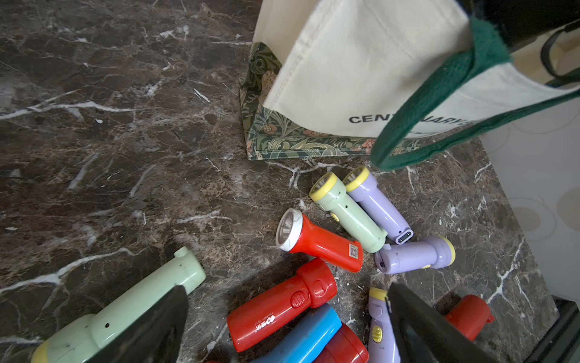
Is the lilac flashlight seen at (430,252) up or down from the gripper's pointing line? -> down
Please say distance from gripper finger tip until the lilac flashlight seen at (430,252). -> ~299 mm
